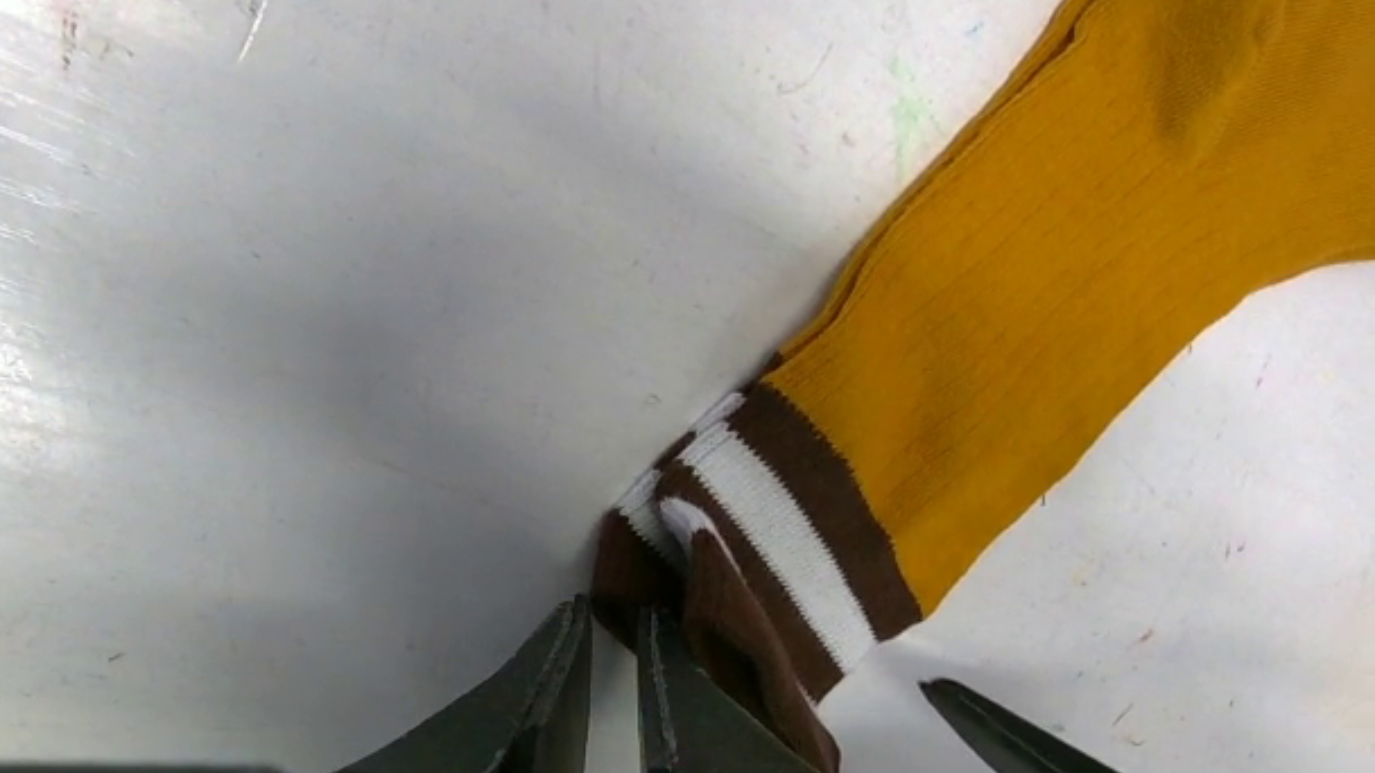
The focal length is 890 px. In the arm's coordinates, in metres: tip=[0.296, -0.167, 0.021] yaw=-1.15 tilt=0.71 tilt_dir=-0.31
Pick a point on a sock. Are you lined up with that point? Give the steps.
Sock: pixel (1172, 157)
Where the gripper would land if lowered vertically: (587, 600)
Offset right in the picture: about 0.135 m
Offset up in the picture: about 0.076 m
Picture right, in the arm's axes = (cos(yaw), sin(yaw)) = (cos(-1.15), sin(-1.15)) = (0.408, -0.913)
Picture up, in the arm's axes = (-sin(yaw), cos(yaw)) = (0.913, 0.408)
Move = offset right * picture right + offset up * picture up = 0.135 * (0.408, -0.913) + 0.076 * (0.913, 0.408) = (0.124, -0.092) m
Goal = tip + move = (0.296, -0.167) + (0.124, -0.092) = (0.420, -0.259) m
Distance to move = sqrt(0.124^2 + (-0.092)^2) = 0.154 m
Lined up (within 0.02 m)? 0.154 >= 0.02, so no
